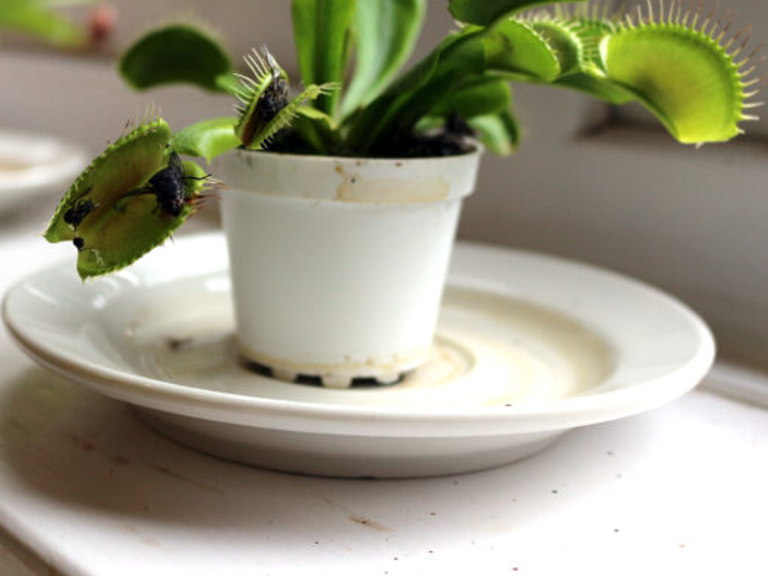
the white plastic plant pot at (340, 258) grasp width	61mm
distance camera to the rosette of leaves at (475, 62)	374mm
